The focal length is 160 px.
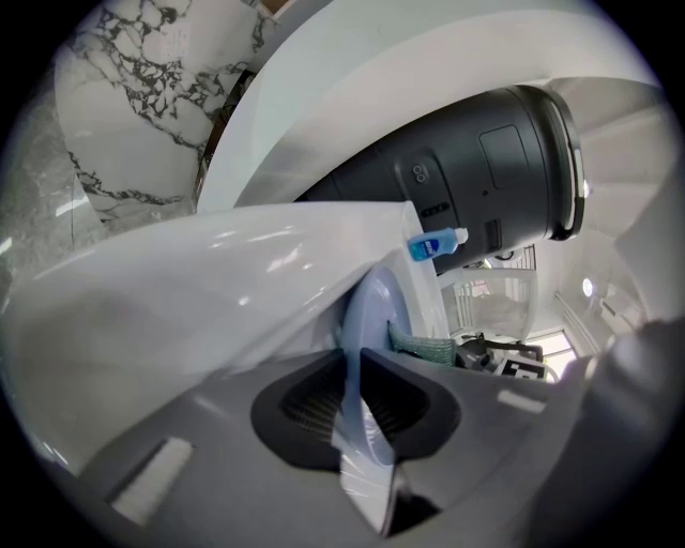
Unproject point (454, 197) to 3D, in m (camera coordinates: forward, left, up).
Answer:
(0.382, -0.307, 0.210)

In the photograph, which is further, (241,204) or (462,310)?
(462,310)

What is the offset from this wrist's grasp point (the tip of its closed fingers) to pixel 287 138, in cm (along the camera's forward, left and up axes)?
(11.8, 11.2, 29.0)

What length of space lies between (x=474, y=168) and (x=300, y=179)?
481mm

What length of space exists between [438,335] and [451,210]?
1.176ft

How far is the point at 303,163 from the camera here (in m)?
0.34

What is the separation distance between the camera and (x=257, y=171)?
0.925 ft

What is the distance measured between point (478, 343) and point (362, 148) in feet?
3.64

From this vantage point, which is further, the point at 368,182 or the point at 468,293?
the point at 468,293

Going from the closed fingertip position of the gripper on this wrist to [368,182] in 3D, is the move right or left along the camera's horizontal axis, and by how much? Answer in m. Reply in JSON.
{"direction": "right", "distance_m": 0.060}

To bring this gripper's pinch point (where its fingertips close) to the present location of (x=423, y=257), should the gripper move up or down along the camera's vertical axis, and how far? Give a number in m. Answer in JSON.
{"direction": "up", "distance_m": 0.082}

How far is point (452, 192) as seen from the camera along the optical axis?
1.236 ft

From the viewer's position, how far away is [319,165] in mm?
379

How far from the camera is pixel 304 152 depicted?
29.4 cm

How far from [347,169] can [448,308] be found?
0.79m

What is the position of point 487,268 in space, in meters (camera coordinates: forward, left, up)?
(0.563, -0.610, 0.014)

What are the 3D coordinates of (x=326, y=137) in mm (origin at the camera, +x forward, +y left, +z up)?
(271, 39, 273)

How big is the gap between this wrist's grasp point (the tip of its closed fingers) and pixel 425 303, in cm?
28.0

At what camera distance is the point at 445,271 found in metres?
0.57

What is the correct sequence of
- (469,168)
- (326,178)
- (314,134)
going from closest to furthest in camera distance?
(314,134)
(469,168)
(326,178)

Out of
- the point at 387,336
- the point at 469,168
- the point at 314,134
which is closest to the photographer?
the point at 387,336

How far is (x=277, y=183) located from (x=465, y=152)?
0.50 m

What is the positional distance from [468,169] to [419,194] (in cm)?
15.5

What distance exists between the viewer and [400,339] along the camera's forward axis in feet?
0.69

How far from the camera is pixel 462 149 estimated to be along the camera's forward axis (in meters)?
0.30

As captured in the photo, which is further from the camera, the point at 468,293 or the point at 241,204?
the point at 468,293

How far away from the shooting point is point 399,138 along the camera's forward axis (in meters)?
0.35
